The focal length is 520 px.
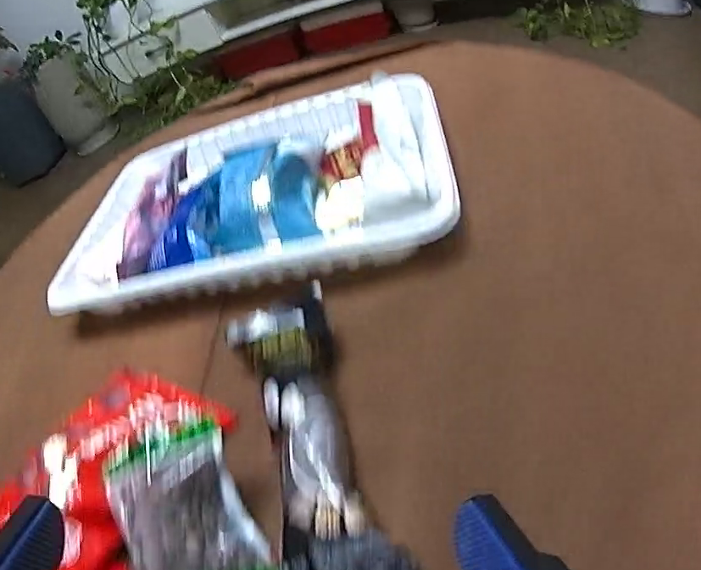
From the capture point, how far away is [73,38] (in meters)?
2.056

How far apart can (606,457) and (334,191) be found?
230 millimetres

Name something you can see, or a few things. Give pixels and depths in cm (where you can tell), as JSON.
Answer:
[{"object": "clear green-edged packet", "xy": [184, 516]}, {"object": "long dark packet", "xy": [315, 439], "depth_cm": 18.6}]

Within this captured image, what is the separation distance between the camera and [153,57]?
2.017m

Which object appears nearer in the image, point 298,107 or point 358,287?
point 358,287

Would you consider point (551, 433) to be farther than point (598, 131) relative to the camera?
No

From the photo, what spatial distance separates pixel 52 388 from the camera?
1.023ft

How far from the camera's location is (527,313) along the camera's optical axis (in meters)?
0.242

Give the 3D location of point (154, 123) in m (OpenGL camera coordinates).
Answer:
(-0.856, 0.760, -2.166)

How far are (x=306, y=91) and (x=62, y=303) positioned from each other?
13.17 inches

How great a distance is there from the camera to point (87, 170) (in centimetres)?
217.9

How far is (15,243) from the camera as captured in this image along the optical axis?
1919mm

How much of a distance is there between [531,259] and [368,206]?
92 mm

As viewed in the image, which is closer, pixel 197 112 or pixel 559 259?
pixel 559 259

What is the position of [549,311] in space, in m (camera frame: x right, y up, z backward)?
(0.097, -0.010, -0.238)

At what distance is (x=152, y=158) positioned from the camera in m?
0.447

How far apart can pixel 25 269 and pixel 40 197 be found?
2.106 m

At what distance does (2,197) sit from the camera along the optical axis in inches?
98.02
